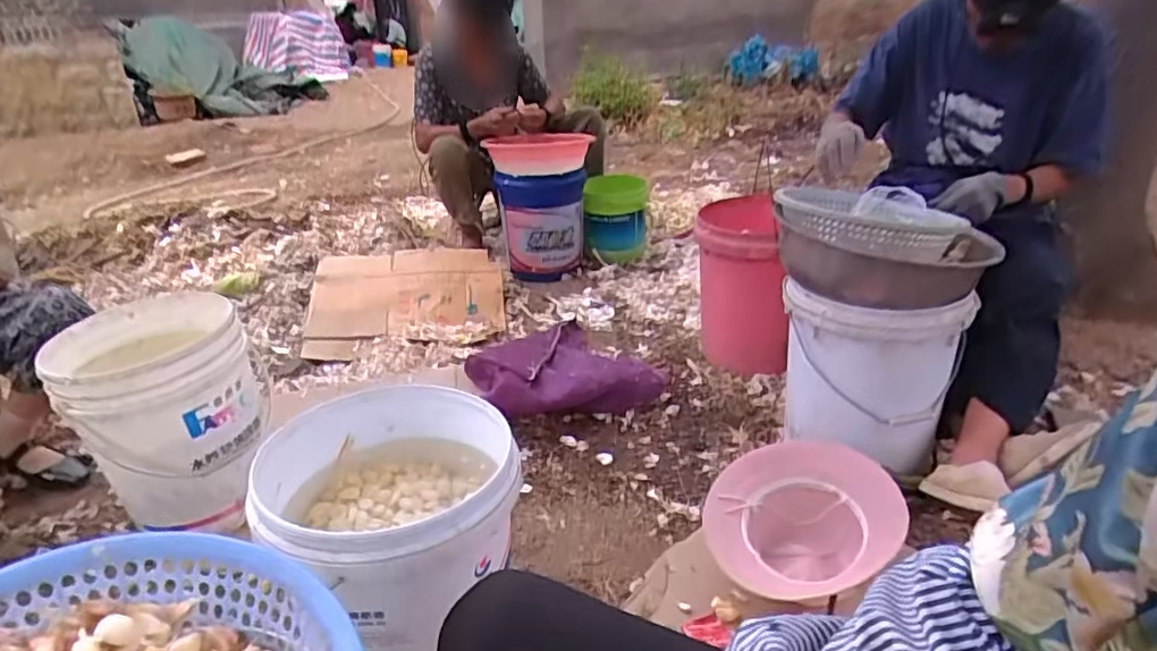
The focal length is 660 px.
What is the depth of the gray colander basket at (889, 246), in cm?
120.7
